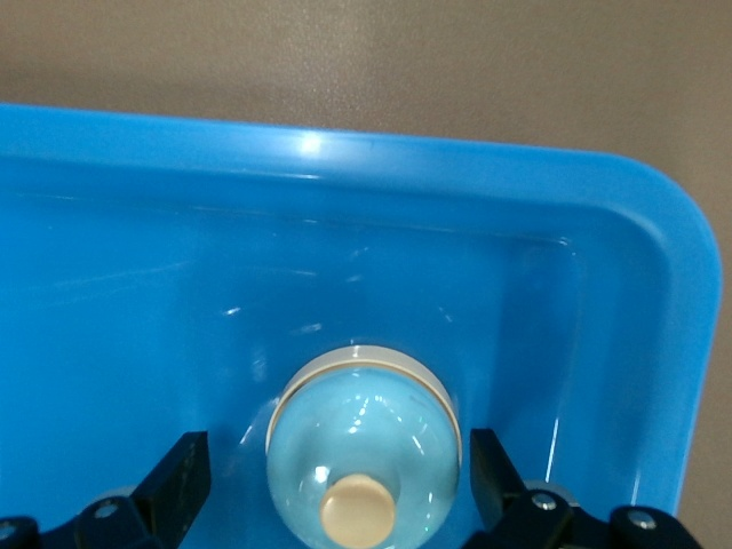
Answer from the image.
How far away is the bell located at (361,445) from the hand's fingertips, in metres? Round it.
0.05 meters
